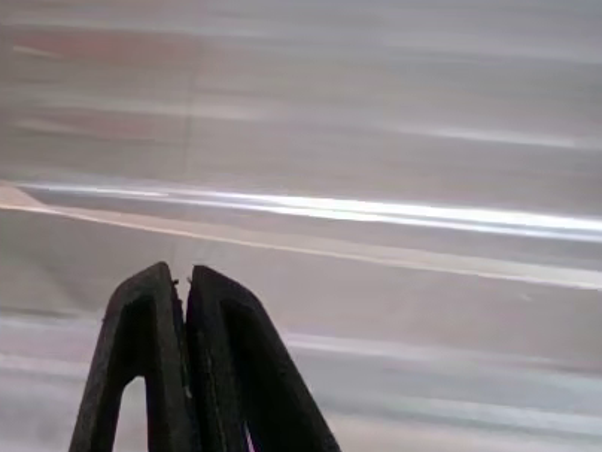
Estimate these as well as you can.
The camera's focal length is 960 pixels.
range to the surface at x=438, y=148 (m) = 0.310
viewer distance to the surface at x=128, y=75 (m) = 0.302
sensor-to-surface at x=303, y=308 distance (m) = 0.308
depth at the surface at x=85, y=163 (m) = 0.304
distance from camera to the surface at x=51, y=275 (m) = 0.307
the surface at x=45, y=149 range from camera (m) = 0.303
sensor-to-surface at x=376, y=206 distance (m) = 0.309
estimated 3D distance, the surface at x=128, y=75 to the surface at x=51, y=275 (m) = 0.068
